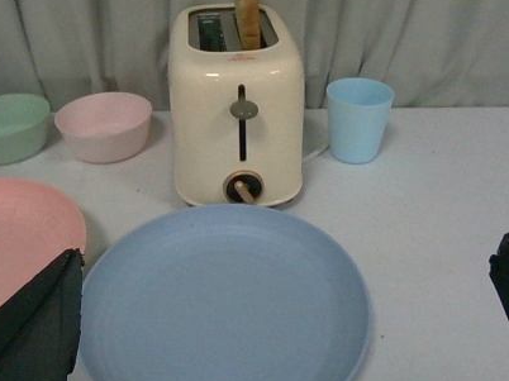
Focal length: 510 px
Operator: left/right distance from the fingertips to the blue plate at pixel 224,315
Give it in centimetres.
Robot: 1.1 left
